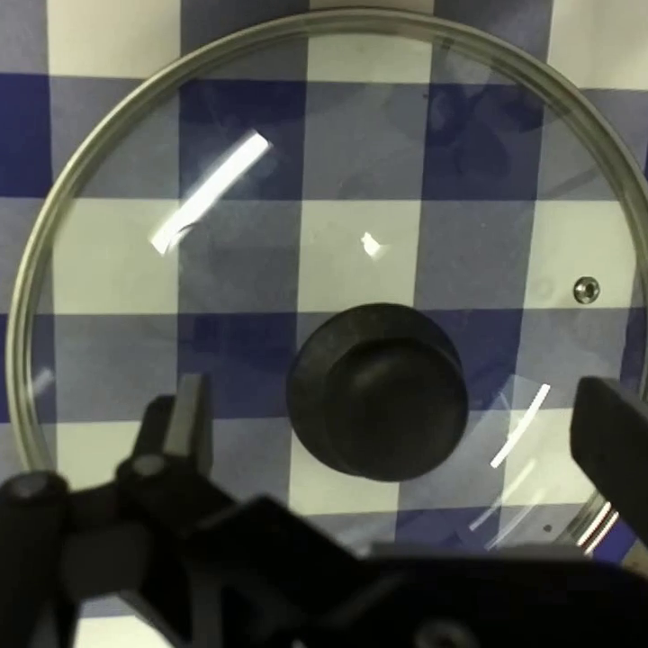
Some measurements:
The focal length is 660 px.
> If a horizontal line swept up the image from its bottom edge, which would it touch first, the lid or the dark round knob? Answer in JSON.
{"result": "the dark round knob"}
> With y pointing up, when moving the mouse from the dark round knob to the lid, is the vertical offset negative or positive? Answer in JSON.
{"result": "positive"}
